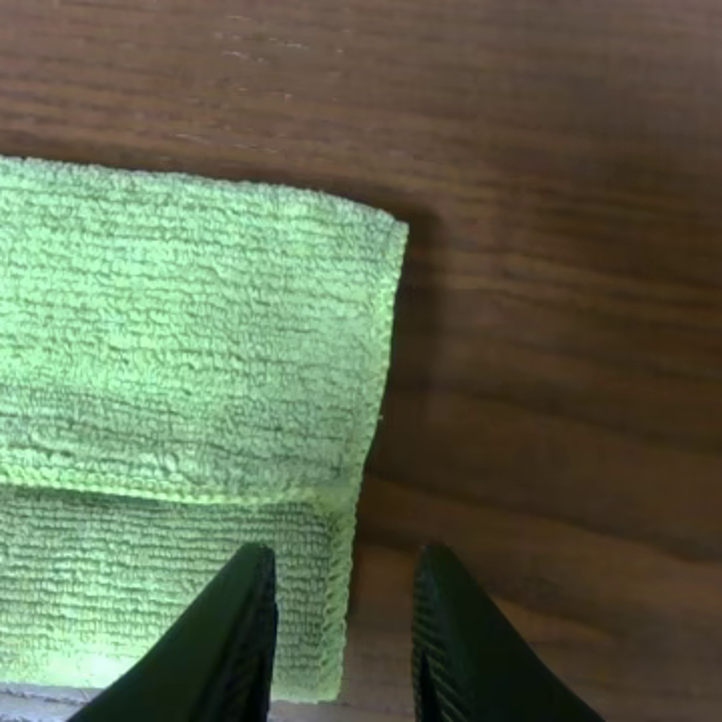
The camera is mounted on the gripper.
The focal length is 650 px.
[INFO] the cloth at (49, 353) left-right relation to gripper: Left.
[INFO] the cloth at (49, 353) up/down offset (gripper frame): 1.9 centimeters up.
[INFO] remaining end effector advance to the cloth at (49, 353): 4.3 centimeters.
